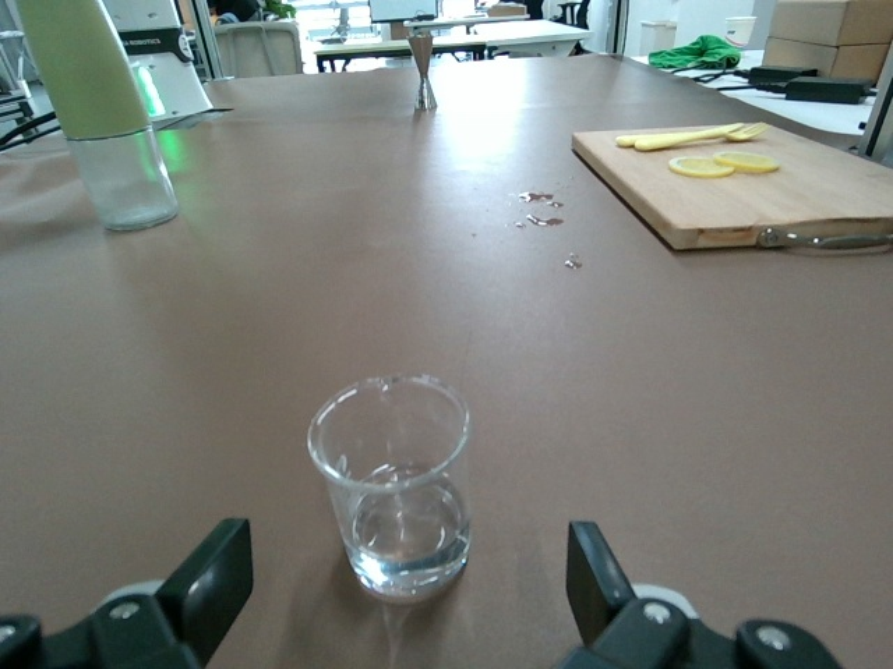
Operator: Starting at the camera, which would the arm touch after the longer straight move, the jigger or the cup?
Robot: the jigger
Operator: For a narrow frame that holds only half the photo, right or left, which half should go in so the part of the cutting board at (826, 191) is included?
Robot: right
Operator: A helper must lay a rope straight from the camera to one object. Which requires the shortest rope, the cup or the jigger?
Robot: the cup
